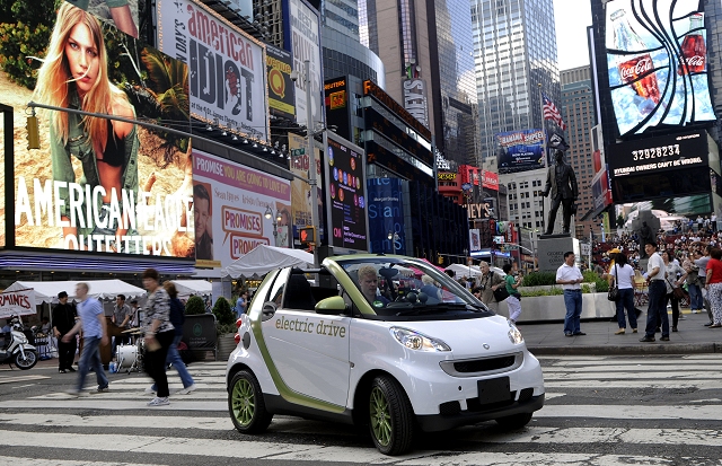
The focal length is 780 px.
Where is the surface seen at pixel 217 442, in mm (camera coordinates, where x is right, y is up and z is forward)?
(-1339, -1953, 7250)

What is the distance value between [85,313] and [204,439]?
20.0ft

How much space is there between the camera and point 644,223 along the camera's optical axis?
92.0 ft

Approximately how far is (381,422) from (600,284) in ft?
54.4

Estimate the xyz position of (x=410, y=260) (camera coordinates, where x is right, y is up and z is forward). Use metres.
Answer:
(0.47, -0.26, 7.47)

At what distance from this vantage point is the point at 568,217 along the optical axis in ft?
78.3

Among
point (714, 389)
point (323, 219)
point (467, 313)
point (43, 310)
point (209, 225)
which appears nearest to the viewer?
point (467, 313)

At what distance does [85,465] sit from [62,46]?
3283 cm

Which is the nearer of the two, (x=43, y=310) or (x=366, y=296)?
(x=366, y=296)

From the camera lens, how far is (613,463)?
17.1ft

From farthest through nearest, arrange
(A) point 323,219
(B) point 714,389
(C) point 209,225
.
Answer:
(A) point 323,219
(C) point 209,225
(B) point 714,389

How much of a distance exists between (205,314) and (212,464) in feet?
41.2

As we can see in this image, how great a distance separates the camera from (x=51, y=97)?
113 feet

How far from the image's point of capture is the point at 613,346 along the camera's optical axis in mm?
13414

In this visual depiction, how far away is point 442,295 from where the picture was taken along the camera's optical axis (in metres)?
6.88

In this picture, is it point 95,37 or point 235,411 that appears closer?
point 235,411

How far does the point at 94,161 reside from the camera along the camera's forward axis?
36.3 metres

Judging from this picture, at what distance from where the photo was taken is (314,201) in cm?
2384

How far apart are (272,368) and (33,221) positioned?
27.9 metres

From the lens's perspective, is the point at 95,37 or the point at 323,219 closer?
the point at 95,37

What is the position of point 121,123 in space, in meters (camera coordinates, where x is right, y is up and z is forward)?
(-11.82, 5.40, 38.41)

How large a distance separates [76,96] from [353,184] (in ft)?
73.5

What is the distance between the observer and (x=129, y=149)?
38875 millimetres
